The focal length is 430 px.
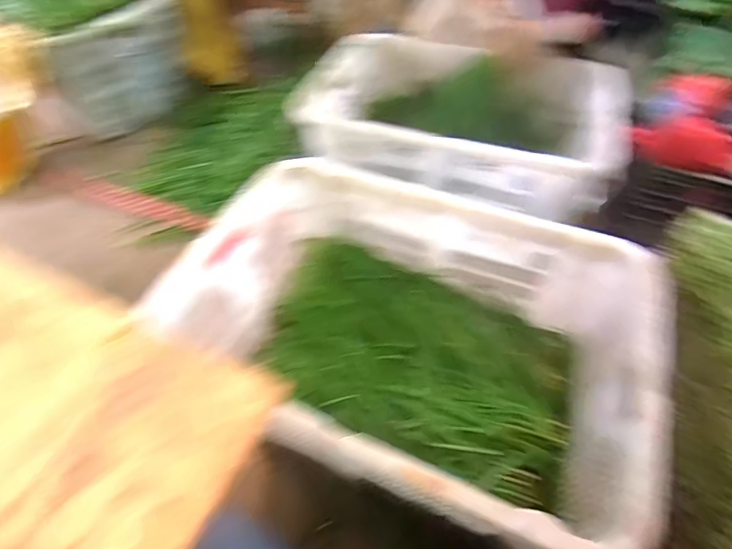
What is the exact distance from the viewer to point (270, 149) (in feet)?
4.55

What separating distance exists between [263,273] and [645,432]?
679mm

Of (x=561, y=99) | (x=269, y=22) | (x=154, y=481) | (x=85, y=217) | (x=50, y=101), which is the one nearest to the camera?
(x=154, y=481)

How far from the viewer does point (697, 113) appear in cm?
102.0

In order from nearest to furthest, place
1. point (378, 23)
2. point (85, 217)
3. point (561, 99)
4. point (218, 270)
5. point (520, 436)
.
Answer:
point (520, 436), point (218, 270), point (561, 99), point (85, 217), point (378, 23)

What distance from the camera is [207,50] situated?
65.88 inches

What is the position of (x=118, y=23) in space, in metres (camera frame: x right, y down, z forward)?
(-0.760, -0.771, 1.313)

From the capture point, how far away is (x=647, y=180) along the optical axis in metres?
0.98

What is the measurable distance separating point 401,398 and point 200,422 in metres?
0.42

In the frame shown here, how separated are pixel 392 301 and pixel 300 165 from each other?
1.024 ft

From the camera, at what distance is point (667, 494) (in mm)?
438

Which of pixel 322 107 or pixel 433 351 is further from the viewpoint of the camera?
pixel 322 107

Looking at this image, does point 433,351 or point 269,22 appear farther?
point 269,22

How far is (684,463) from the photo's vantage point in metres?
0.61

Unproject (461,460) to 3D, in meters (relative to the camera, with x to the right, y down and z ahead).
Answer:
(0.144, 0.280, 0.644)

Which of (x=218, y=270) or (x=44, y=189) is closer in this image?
(x=218, y=270)

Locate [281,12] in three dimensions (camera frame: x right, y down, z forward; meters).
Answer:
(-0.407, -1.269, 2.072)

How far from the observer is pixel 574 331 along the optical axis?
786 millimetres

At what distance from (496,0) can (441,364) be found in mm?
990

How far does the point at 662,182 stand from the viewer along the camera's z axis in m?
0.95

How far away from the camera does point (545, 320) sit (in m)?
0.82

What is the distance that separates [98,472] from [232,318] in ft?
1.56

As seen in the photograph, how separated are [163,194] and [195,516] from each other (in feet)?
3.94
